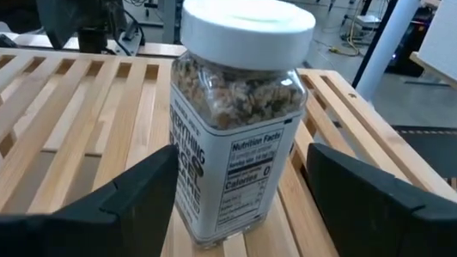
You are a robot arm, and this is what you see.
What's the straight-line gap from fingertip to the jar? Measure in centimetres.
roughly 2.7cm
